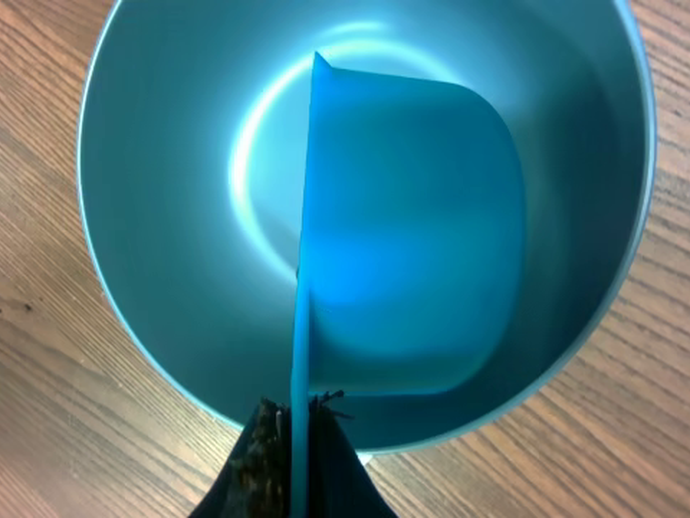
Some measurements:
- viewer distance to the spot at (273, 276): 204mm
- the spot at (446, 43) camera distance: 174mm
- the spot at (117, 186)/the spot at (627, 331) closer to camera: the spot at (117, 186)
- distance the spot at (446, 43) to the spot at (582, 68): 58mm
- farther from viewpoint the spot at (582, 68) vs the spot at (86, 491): the spot at (86, 491)
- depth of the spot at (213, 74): 181mm
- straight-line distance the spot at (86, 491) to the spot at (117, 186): 250mm
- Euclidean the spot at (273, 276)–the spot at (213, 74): 87mm
